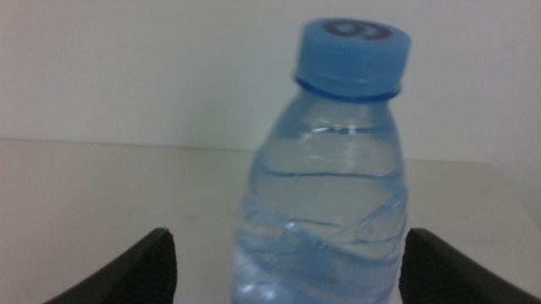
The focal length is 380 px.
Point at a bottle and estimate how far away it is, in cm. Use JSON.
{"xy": [318, 252], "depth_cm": 25.9}
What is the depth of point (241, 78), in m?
0.325
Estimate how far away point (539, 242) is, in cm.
28.0
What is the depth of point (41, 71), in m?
0.322
